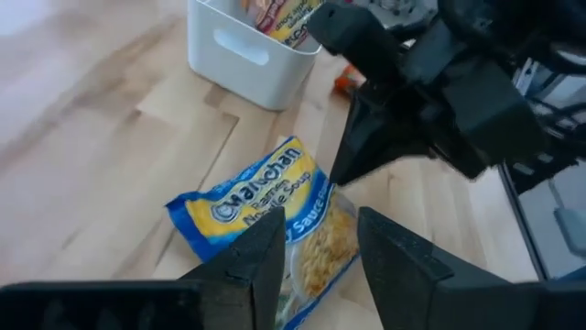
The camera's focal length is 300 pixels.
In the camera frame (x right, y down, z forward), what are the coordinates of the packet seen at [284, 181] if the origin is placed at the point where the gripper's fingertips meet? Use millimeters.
(-19, -8, 120)
